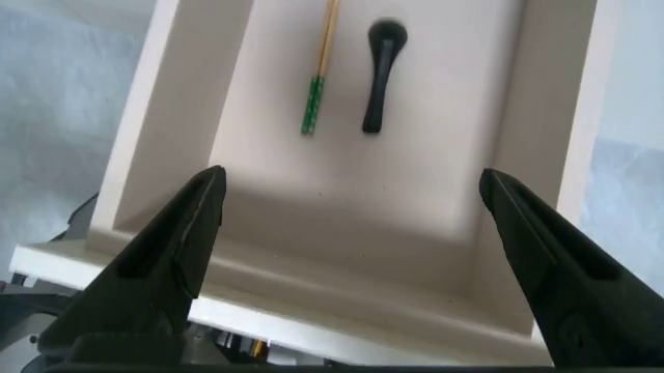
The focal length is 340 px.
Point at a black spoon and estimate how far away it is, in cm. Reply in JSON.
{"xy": [379, 77], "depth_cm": 41.8}
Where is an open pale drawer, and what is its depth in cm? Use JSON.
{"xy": [436, 177], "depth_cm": 41.5}
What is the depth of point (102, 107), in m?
0.85
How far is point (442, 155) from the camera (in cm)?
41.9
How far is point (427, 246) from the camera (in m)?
0.40
